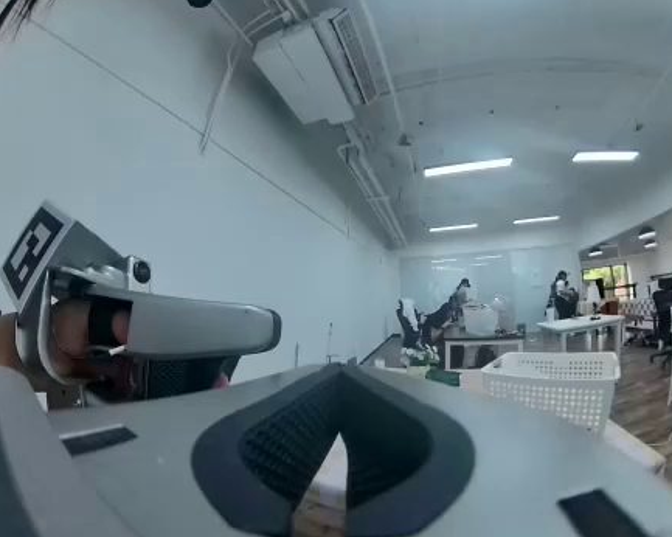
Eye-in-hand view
### Does the surface at (314, 208) appear closer to the camera than the surface at (545, 233) in this picture?
Yes.

### Does the surface at (196, 151) appear closer to the camera than the surface at (410, 89) in this picture?
Yes.

### Does the surface at (191, 64) appear closer to the camera than the surface at (492, 315) in this picture?
Yes.

